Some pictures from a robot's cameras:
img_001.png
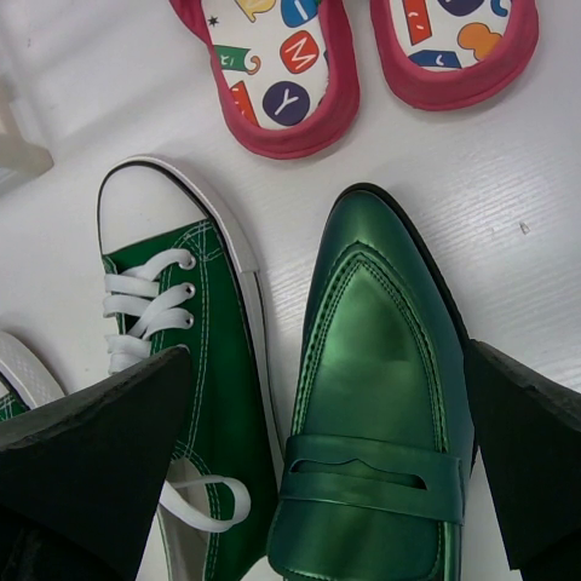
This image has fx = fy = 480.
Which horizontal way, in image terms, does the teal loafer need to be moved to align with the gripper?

left

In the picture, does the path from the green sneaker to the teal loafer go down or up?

down

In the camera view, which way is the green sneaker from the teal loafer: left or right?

left

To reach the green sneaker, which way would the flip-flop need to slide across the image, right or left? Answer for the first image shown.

left

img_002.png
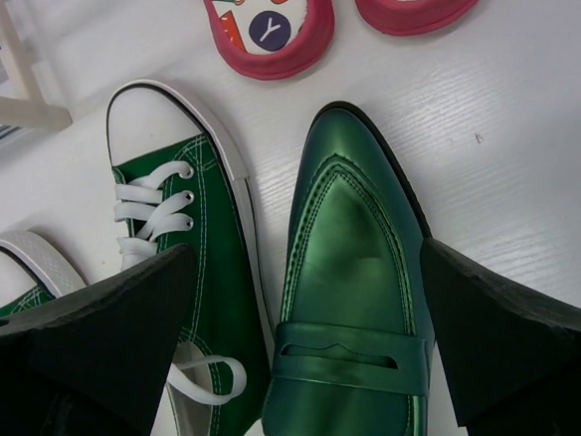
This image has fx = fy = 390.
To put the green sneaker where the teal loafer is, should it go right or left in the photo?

right

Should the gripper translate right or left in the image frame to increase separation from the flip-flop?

right

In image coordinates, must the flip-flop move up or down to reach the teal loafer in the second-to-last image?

down

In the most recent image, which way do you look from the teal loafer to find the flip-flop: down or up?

up

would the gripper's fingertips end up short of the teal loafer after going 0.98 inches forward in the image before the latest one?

no

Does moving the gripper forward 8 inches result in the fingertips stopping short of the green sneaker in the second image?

no

